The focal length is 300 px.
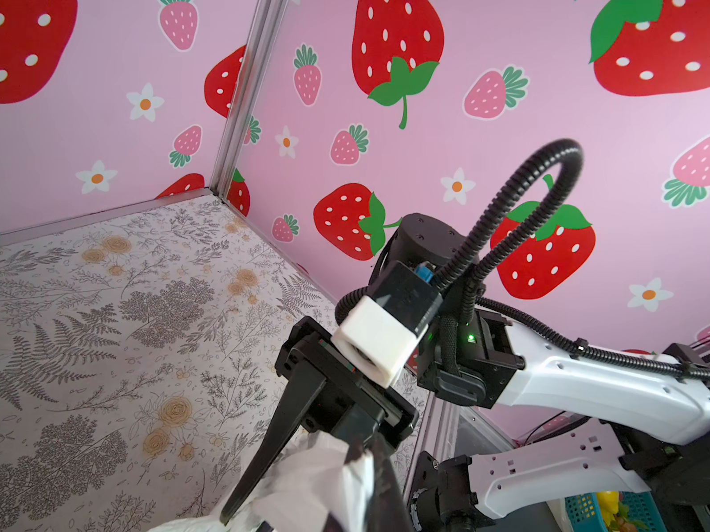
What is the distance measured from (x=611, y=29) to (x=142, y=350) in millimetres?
795

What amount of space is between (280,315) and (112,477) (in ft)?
1.083

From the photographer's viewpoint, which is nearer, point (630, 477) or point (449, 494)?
point (630, 477)

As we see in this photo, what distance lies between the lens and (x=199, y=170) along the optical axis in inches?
29.04

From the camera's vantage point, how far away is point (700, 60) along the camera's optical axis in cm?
38.7

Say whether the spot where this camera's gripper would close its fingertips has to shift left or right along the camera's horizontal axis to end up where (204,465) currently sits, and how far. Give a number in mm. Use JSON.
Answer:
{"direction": "left", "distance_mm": 203}

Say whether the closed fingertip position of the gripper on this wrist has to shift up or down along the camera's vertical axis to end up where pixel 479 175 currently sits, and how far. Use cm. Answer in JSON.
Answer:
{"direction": "up", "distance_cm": 21.1}

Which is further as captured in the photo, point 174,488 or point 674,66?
point 674,66

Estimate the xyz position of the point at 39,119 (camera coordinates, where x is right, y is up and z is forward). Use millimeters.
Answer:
(-426, 187, 433)

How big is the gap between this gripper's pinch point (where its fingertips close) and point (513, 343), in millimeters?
233

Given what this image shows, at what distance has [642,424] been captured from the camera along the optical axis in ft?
0.852

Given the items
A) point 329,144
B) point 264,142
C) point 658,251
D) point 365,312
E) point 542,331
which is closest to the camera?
point 365,312

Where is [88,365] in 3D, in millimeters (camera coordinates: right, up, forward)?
(-353, -123, 408)

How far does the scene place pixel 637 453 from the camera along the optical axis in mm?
296

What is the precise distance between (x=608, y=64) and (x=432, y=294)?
0.518 metres

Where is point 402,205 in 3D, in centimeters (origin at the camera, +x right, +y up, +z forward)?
(10.1, 11.8, 63.1)

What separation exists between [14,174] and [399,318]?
1.985 feet

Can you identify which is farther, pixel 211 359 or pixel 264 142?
pixel 264 142

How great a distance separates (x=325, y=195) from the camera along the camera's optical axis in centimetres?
70.1

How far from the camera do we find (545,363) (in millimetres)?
256

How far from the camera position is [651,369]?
0.831ft

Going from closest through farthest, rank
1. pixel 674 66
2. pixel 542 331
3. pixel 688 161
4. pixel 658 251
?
pixel 542 331 → pixel 674 66 → pixel 688 161 → pixel 658 251

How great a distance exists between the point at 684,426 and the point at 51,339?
71.2cm

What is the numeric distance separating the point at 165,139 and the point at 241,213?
246 mm

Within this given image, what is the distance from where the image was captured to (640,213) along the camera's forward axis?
0.468m

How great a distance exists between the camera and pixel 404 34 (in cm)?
52.4

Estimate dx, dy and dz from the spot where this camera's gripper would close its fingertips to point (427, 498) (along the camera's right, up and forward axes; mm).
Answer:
(116, -302, 378)
